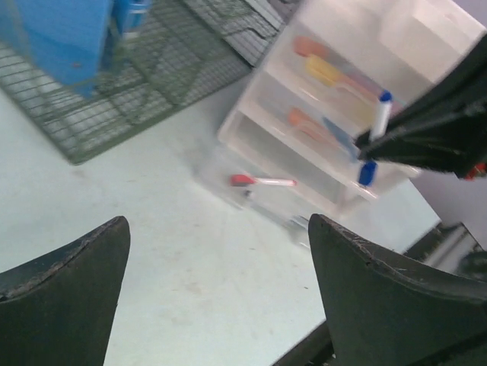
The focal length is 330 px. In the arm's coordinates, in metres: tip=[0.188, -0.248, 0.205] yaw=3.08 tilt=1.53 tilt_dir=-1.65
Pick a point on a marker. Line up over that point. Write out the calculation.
Marker: at (384, 107)
Spot straight below the gripper: (119, 324)
Gap right in the image ~ 0.146 m
Gap up in the image ~ 0.140 m
Image right, in the arm's axes = (cos(yaw), sin(yaw)) = (cos(3.08), sin(3.08)) = (-0.998, 0.062)
Image up, in the arm's axes = (-sin(yaw), cos(yaw)) = (-0.062, -0.998)
Move = gap right * image right + gap up * image up = 0.146 * (-0.998, 0.062) + 0.140 * (-0.062, -0.998) = (-0.154, -0.131) m
Target = tip + move = (0.188, -0.248) + (-0.154, -0.131) = (0.034, -0.379) m
Length of the move = sqrt((-0.154)**2 + (-0.131)**2) = 0.202 m
Lined up to begin with (within 0.02 m)? 0.202 >= 0.02, so no
